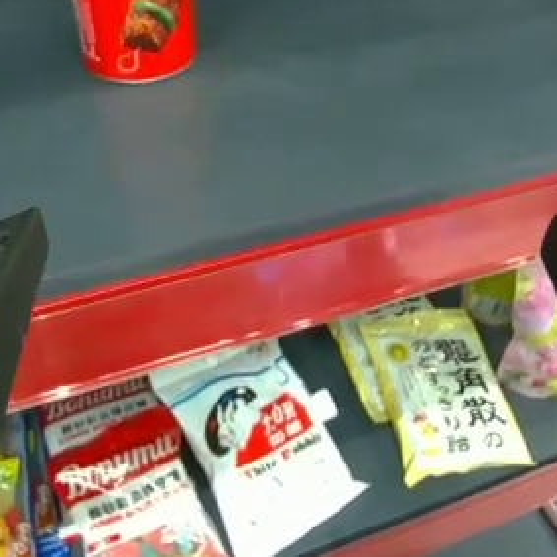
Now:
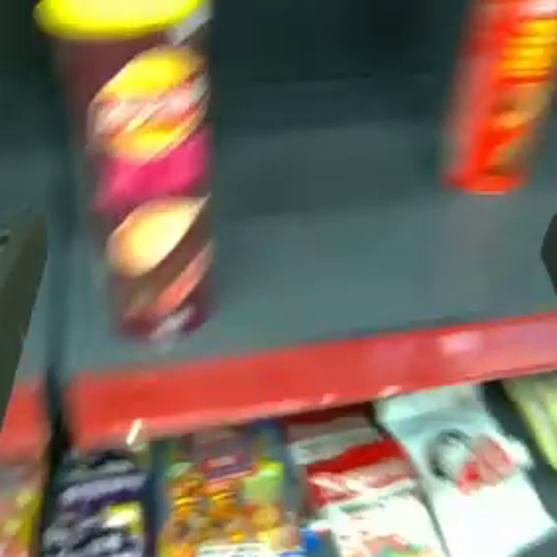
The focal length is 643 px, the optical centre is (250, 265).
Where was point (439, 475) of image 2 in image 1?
[218, 449]
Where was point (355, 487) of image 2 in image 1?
[109, 479]
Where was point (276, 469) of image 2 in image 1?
[12, 468]
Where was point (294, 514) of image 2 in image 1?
[29, 525]
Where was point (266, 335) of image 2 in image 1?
out of view
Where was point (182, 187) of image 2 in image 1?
out of view
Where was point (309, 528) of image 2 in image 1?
[56, 536]
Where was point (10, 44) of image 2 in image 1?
out of view
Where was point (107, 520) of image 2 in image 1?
out of view
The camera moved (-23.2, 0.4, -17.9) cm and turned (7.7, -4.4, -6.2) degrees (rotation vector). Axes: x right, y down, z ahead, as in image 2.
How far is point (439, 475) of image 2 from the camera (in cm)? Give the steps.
In image 1: (218, 449)
Lens distortion: small
Without the rotation = (218, 449) rotated by (-7.7, 4.4, 6.2) degrees = (242, 544)
Parallax in x = 242 - 439 = -197 px
Pixels from centre = 242 - 250 = -8 px
Depth = (focal length × move right - pixels from centre × move ahead) / parallax = (643 × (-23.2) - (-8) × (-17.9)) / (-197) = (-14917.6 - 143.2) / (-197) = -15060.8 / (-197) = 76.5 cm
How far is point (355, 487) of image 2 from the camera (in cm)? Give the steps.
In image 1: (109, 479)
Lens distortion: small
Without the rotation = (109, 479) rotated by (-7.7, 4.4, 6.2) degrees = (126, 561)
Parallax in x = 126 - 355 = -229 px
Pixels from centre = 126 - 250 = -124 px
Depth = (focal length × move right - pixels from centre × move ahead) / parallax = (643 × (-23.2) - (-124) × (-17.9)) / (-229) = (-14917.6 - 2219.6) / (-229) = -17137.2 / (-229) = 74.8 cm
